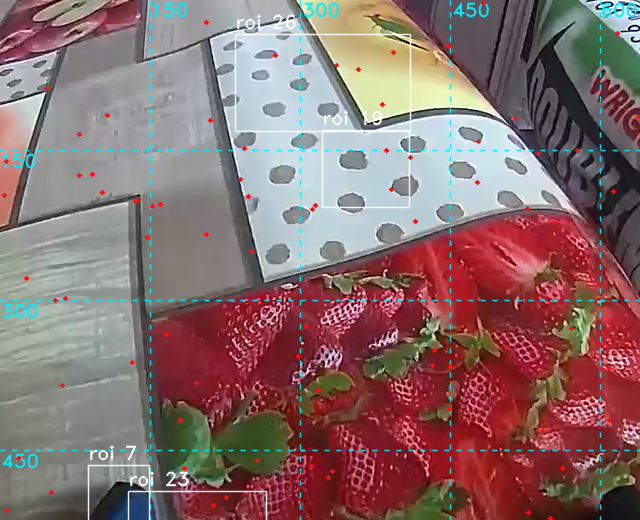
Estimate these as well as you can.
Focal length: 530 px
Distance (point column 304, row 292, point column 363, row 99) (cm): 9
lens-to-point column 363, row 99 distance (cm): 20
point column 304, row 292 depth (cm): 15
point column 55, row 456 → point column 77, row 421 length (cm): 1
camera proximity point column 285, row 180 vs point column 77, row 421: point column 77, row 421
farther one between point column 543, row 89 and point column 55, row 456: point column 543, row 89
